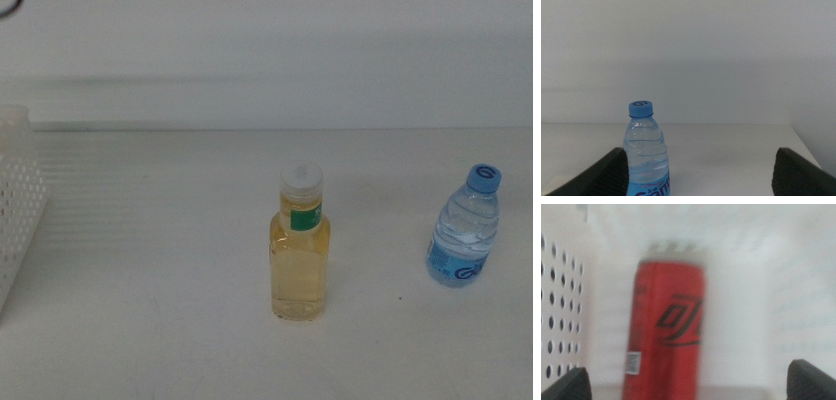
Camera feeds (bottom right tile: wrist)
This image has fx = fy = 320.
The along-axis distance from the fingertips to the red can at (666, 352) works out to 103 mm.
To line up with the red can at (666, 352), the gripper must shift left.
